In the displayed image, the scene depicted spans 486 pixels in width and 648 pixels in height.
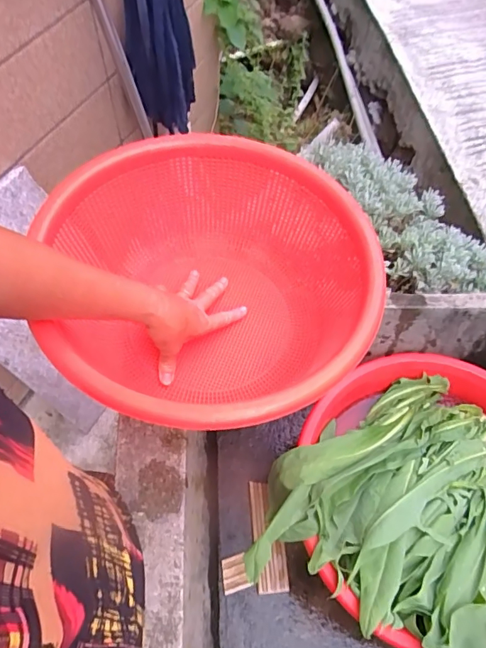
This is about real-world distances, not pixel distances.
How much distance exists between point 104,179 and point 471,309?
54.0 centimetres

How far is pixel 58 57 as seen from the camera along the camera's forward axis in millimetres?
957

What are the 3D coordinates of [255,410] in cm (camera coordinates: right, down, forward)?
(1.2, 8.0, 40.6)

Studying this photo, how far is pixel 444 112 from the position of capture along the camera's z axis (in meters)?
1.63

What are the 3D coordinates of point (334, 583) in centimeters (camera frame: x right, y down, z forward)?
(11.2, 31.9, 52.8)

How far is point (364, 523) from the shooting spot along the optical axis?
0.57 m

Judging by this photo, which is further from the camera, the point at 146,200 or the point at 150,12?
the point at 150,12

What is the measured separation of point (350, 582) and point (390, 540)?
2.80 inches

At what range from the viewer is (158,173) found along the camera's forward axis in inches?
24.18

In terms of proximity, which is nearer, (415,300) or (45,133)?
(415,300)

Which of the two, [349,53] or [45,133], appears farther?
[349,53]

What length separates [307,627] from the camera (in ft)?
2.02

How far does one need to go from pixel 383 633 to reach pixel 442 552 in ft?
0.42

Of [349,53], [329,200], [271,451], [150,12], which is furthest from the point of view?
[349,53]

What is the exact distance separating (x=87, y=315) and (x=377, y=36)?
78.58 inches

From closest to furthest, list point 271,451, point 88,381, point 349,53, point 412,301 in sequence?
point 88,381
point 412,301
point 271,451
point 349,53

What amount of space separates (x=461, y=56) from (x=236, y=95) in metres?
0.87

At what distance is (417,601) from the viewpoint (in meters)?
0.51

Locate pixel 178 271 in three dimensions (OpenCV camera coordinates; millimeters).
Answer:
(-89, -70, 649)

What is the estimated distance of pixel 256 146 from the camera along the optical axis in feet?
1.97

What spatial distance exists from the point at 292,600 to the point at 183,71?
1.10 m

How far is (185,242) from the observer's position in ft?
2.18

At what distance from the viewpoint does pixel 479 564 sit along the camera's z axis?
56.5 cm
